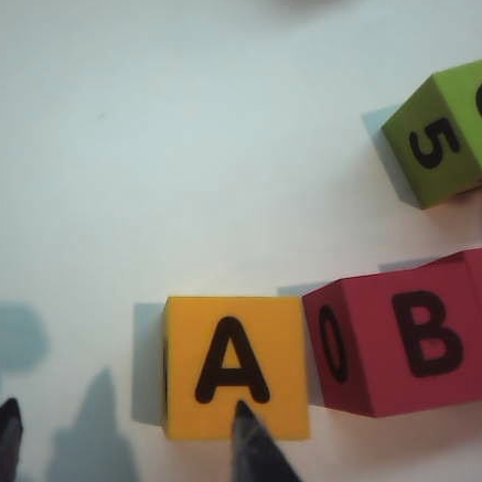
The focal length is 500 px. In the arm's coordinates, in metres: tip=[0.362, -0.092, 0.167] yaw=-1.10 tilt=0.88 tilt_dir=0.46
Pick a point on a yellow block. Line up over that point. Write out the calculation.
Yellow block: at (211, 333)
Spot straight below the gripper: (147, 415)
Gap right in the picture ≈ 0.023 m
Gap up in the picture ≈ 0.028 m
Picture right, in the arm's axes = (cos(yaw), sin(yaw)) = (cos(-1.10), sin(-1.10)) = (0.454, -0.891)
Picture up, in the arm's axes = (-sin(yaw), cos(yaw)) = (0.891, 0.454)
Move = gap right * picture right + gap up * picture up = 0.023 * (0.454, -0.891) + 0.028 * (0.891, 0.454) = (0.035, -0.008) m
Target = tip + move = (0.362, -0.092) + (0.035, -0.008) = (0.397, -0.100) m
Length of the move = sqrt(0.035^2 + (-0.008)^2) = 0.036 m
Lined up to begin with (within 0.02 m)? 0.036 >= 0.02, so no
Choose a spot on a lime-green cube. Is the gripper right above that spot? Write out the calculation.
Lime-green cube: at (453, 135)
Spot straight below the gripper: (147, 415)
Gap right in the picture ≈ 0.129 m
Gap up in the picture ≈ 0.117 m
Picture right, in the arm's axes = (cos(yaw), sin(yaw)) = (cos(-1.10), sin(-1.10)) = (0.454, -0.891)
Picture up, in the arm's axes = (-sin(yaw), cos(yaw)) = (0.891, 0.454)
Move = gap right * picture right + gap up * picture up = 0.129 * (0.454, -0.891) + 0.117 * (0.891, 0.454) = (0.163, -0.062) m
Target = tip + move = (0.362, -0.092) + (0.163, -0.062) = (0.525, -0.154) m
Length of the move = sqrt(0.163^2 + (-0.062)^2) = 0.174 m
Lined up (within 0.02 m)? 0.174 >= 0.02, so no
